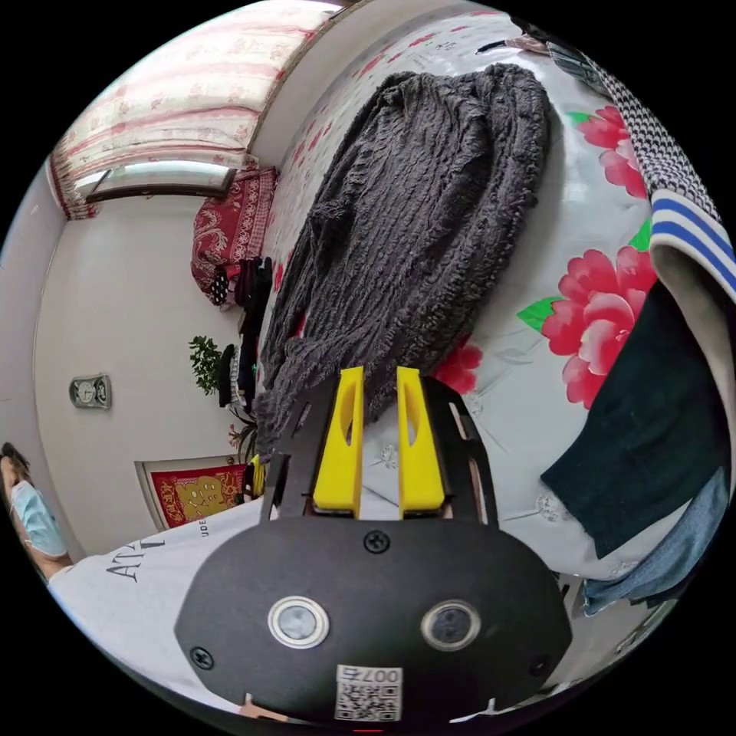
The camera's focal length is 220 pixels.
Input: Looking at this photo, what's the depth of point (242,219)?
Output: about 157.9 centimeters
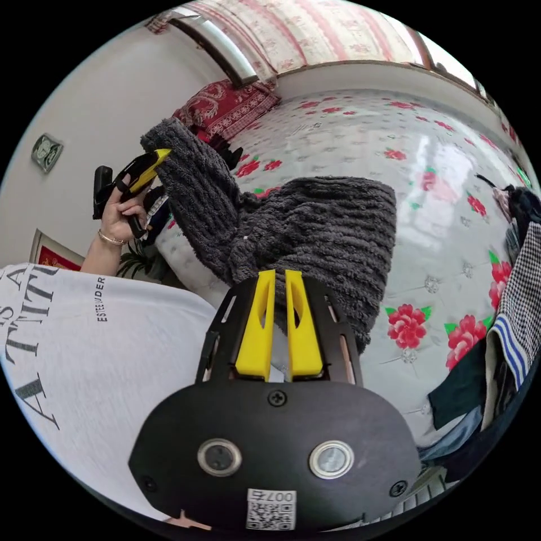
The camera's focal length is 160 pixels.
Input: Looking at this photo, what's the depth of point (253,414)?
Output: about 4.0 centimeters
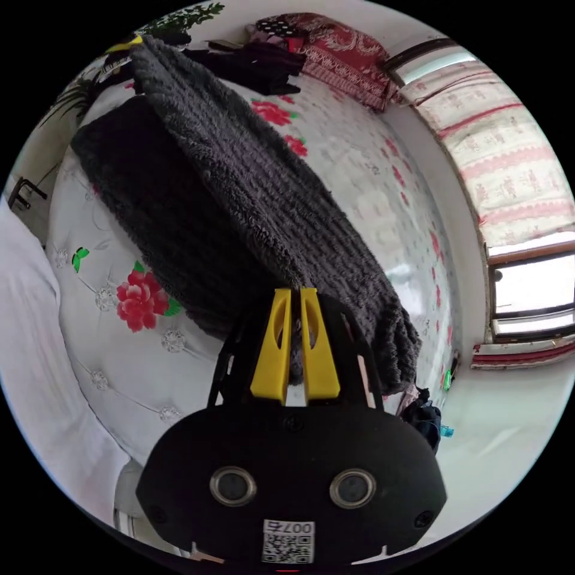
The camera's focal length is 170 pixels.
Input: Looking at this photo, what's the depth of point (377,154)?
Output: about 72.9 centimeters
